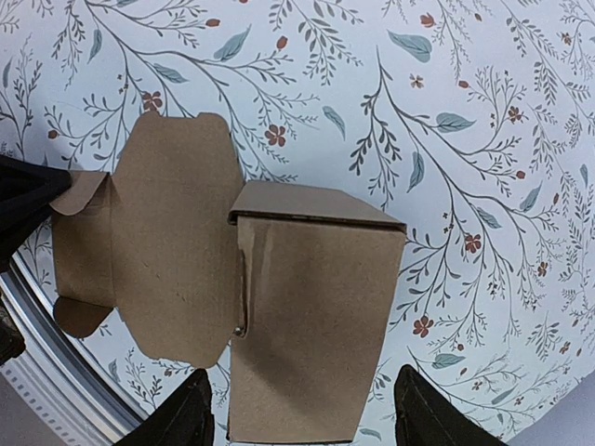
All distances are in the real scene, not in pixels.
how far is it pixel column 327, row 57 to pixel column 305, row 387
Roughly is fine. Answer: 19 centimeters.
If I'm looking through this camera, how far away is pixel column 477, row 281? Roughly is fine. Answer: 22 centimeters.
What's the camera's distance to pixel column 244, row 108? Roughly is fine. Answer: 19 centimeters.
how far apart pixel column 477, row 281 and pixel column 290, row 239
Roughly is fine. Answer: 19 centimeters.
In this picture, how far from the camera is pixel column 151, row 385? Roughly is fine. Answer: 23 centimeters.
Out of pixel column 455, row 243 and pixel column 327, row 57, which one is the farther away? Answer: Pixel column 455, row 243.
Distance of pixel column 244, row 108 relative to pixel column 455, row 243? Roughly is fine. Answer: 18 centimeters.
What's the range from the camera to pixel column 305, row 387? Roughly is fine. Answer: 11 centimeters.
